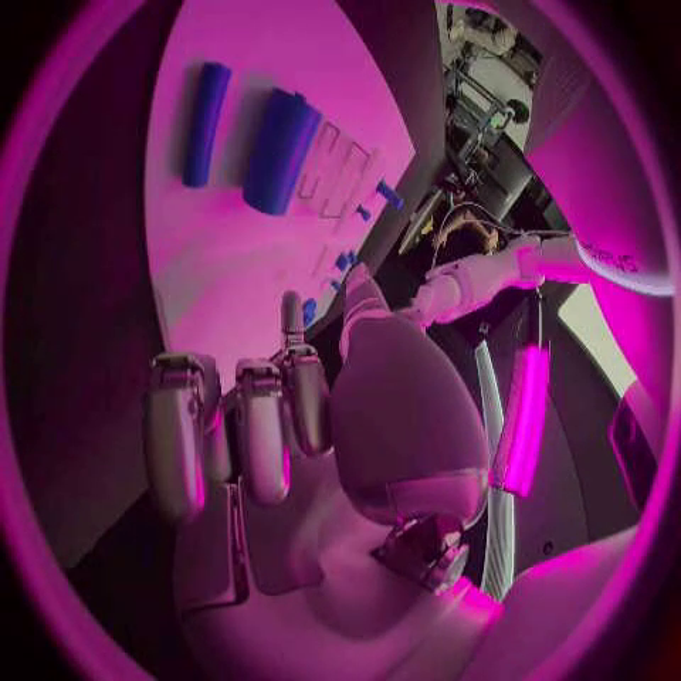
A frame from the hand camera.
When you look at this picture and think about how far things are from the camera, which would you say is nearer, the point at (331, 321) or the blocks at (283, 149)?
The blocks at (283, 149)
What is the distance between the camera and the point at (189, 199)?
Around 7.8 centimetres
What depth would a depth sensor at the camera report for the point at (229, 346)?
Around 20.6 centimetres
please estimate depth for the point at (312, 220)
Around 19.7 centimetres
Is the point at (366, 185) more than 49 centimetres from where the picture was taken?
No
